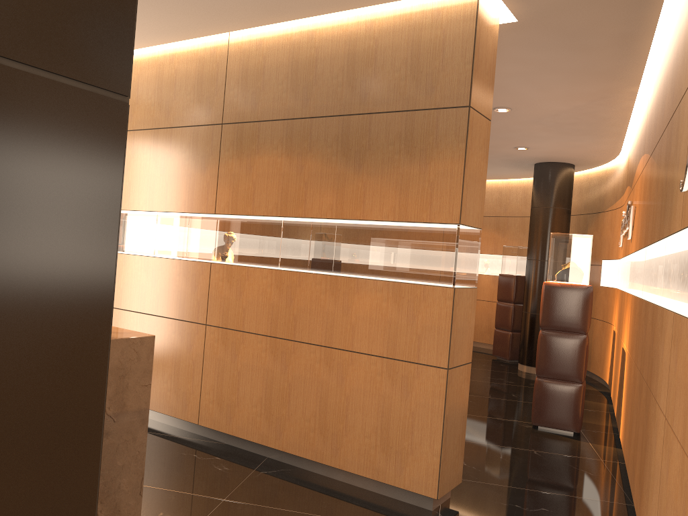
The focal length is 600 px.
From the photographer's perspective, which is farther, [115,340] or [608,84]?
[608,84]

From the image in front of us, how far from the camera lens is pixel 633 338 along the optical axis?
503cm

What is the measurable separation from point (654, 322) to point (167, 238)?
3.83m

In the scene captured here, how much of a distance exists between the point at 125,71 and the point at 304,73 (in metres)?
3.72

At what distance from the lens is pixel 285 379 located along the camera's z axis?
4454mm

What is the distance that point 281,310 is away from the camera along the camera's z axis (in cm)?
450

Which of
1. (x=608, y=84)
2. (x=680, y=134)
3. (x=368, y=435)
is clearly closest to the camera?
(x=680, y=134)

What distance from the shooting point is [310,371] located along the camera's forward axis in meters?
4.34

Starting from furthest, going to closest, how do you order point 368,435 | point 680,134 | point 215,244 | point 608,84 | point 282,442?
point 608,84, point 215,244, point 282,442, point 368,435, point 680,134

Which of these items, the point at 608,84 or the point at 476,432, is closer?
the point at 608,84

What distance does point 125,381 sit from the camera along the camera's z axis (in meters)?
2.68

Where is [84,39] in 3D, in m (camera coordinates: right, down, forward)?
(-0.38, -0.31, 0.86)

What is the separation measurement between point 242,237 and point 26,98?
156 inches

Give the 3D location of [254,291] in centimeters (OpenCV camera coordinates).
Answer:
(-70, 27, 466)

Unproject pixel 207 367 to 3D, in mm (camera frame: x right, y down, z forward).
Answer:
(-1118, 903, 4896)

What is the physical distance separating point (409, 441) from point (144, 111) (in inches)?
147

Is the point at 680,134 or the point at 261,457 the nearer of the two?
the point at 680,134

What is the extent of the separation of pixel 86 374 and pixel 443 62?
136 inches

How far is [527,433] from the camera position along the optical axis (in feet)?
19.3

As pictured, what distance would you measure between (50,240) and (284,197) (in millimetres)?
3719

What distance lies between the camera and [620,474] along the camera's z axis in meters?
4.87

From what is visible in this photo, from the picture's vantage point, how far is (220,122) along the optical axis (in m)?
4.93

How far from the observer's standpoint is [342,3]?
407 cm
